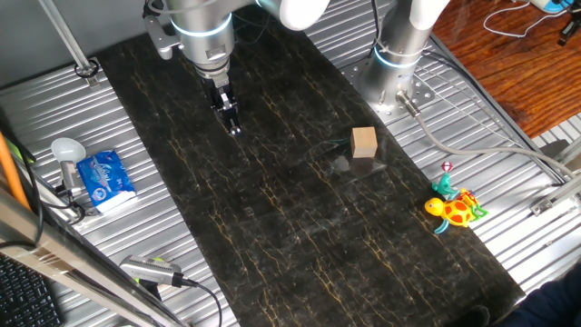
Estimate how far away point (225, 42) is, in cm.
72.3
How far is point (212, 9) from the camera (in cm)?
64.6
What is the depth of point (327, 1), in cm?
65.4
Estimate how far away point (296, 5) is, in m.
0.613
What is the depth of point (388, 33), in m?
1.015
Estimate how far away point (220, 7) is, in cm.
65.4
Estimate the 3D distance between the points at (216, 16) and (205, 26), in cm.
2.4
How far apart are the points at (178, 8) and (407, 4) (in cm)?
51.8
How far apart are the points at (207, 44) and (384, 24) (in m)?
0.508
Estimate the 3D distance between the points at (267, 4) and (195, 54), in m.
0.163
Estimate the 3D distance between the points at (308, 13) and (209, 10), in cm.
15.2
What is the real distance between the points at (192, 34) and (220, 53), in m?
0.059
